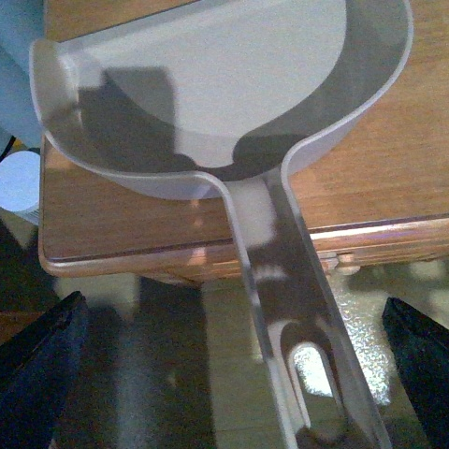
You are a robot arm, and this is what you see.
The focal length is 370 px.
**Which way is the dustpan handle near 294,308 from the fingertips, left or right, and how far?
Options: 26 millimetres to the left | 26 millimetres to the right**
26 millimetres to the right

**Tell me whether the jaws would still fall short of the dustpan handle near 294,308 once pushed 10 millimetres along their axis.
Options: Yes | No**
Yes

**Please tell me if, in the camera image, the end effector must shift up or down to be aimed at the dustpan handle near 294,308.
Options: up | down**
down

